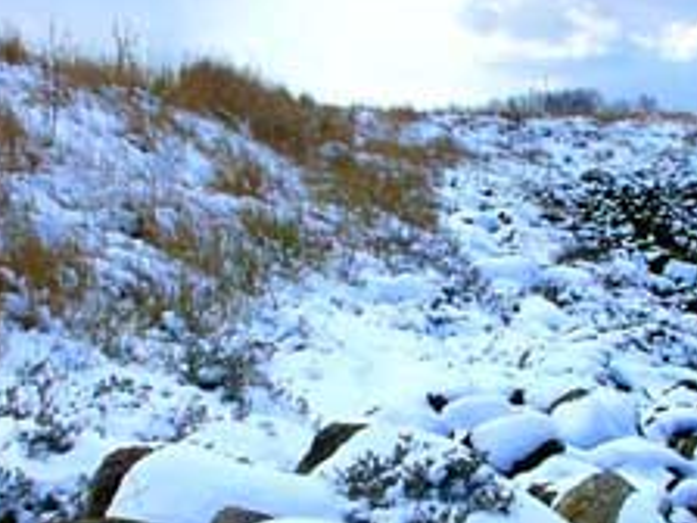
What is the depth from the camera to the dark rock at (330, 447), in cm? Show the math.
Opposite edges: (296, 472), (355, 422)
Real size parallel to the image plane ≈ 22.7 cm
Size in the image = √((355 − 296)² + (472 − 422)²) = 77 px
Focal length ≈ 1250 px
Distance = focal length × real size ÷ size in the image = 1250 × 22.7 ÷ 77 = 368.5 cm
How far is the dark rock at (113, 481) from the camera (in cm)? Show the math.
Opposite edges: (136, 444), (84, 516)
Real size parallel to the image plane ≈ 22.1 cm
Size in the image = √((136 − 84)² + (516 − 444)²) = 89 px
Distance = focal length × real size ÷ size in the image = 1250 × 22.1 ÷ 89 = 310.4 cm
